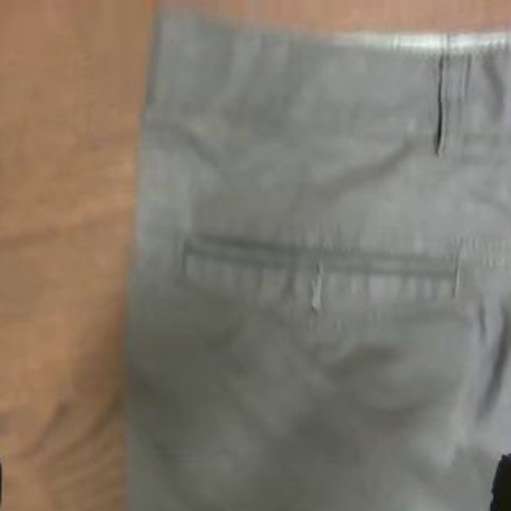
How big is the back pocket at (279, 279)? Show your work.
Real size ≈ 13.3 cm
Endpoints: (184, 272), (455, 294)
Size in the image = √((455 - 184)² + (294 - 272)²) = 272 px
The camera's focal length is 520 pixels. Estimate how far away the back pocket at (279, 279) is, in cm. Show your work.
Depth = focal length × real size / size in the image = 520 × 13.3 / 272 = 25.4 cm
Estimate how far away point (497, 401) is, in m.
0.247
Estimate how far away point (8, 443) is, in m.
0.270
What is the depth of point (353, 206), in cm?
25.3
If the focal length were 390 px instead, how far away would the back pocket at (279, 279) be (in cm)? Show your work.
Depth = focal length × real size / size in the image = 390 × 13.3 / 272 = 19.1 cm
